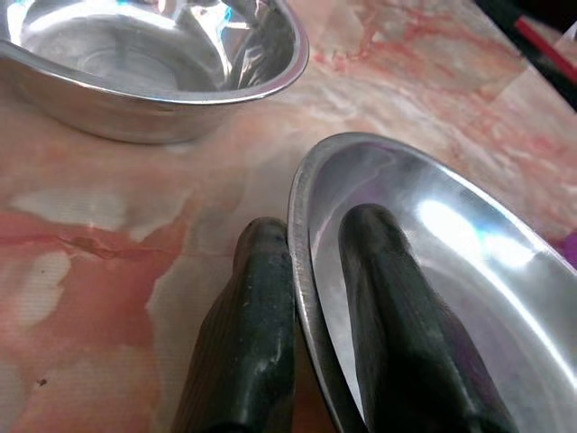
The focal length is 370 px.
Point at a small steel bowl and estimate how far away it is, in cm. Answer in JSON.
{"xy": [141, 71], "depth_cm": 17.1}
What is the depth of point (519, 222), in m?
0.188
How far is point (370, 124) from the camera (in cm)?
24.1
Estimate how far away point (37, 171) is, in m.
0.129
